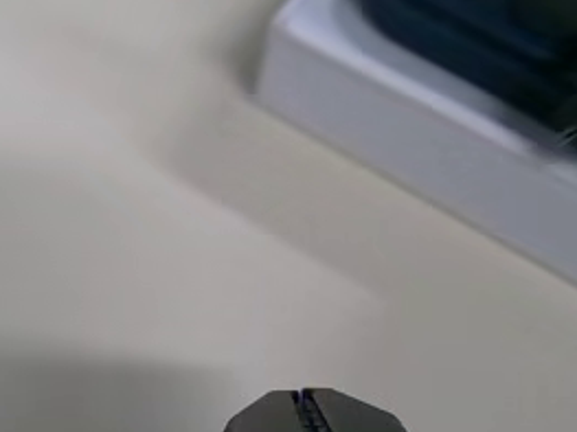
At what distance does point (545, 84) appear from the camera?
146 mm

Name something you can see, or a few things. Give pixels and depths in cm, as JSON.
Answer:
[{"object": "white box", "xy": [551, 207], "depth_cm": 14.9}]

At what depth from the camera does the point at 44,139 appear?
0.482 ft

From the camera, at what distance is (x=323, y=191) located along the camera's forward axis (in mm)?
154

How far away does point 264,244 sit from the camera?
145 millimetres

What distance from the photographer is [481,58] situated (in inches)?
5.85

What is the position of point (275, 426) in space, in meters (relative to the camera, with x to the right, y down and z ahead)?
(-0.001, 0.019, 0.078)

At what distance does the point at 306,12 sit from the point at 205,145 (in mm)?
28

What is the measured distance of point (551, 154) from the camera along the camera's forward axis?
146mm

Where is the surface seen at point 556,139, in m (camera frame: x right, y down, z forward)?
(0.043, -0.012, 0.146)

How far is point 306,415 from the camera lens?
81 mm

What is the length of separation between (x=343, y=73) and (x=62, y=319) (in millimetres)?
62

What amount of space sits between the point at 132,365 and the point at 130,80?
5.5cm

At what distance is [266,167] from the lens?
0.504 feet
